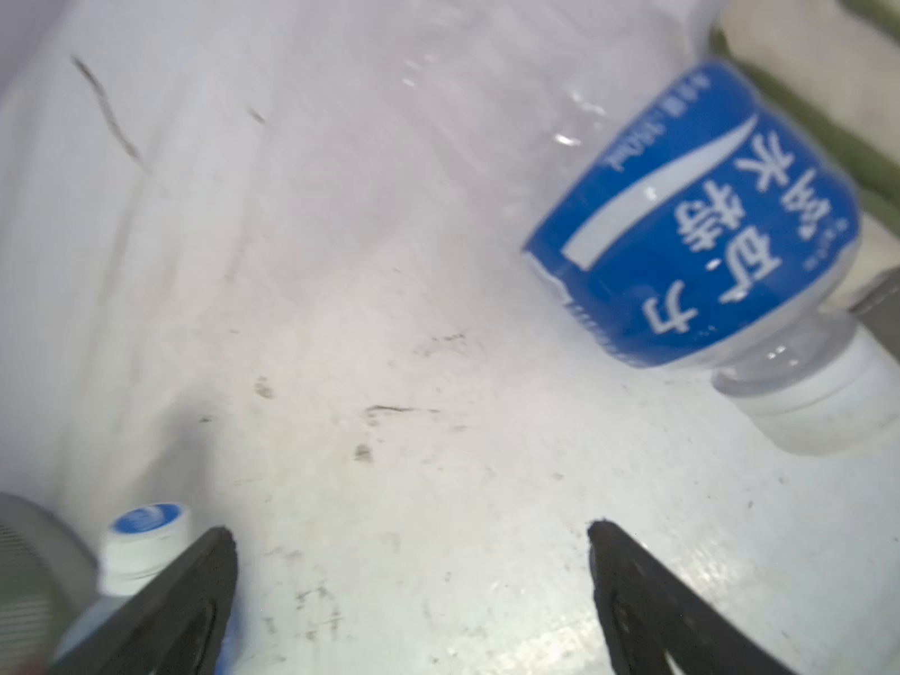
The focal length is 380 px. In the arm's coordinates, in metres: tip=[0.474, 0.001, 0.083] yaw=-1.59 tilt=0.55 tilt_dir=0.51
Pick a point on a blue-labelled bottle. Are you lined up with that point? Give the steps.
Blue-labelled bottle: pixel (148, 535)
Spot straight below the gripper: (450, 455)
Offset right in the picture ≈ -0.113 m
Offset up in the picture ≈ -0.028 m
Picture right, in the arm's axes = (cos(yaw), sin(yaw)) = (cos(-1.59), sin(-1.59)) = (-0.019, -1.000)
Picture up, in the arm's axes = (-sin(yaw), cos(yaw)) = (1.000, -0.019)
Move = offset right × picture right + offset up × picture up = -0.113 × (-0.019, -1.000) + (-0.028) × (1.000, -0.019) = (-0.026, 0.114) m
New position = tip + move = (0.474, 0.001) + (-0.026, 0.114) = (0.448, 0.115) m
Distance to move = √((-0.026)² + 0.114²) = 0.117 m
Lined up (within 0.02 m)? 0.117 ≥ 0.02, so no
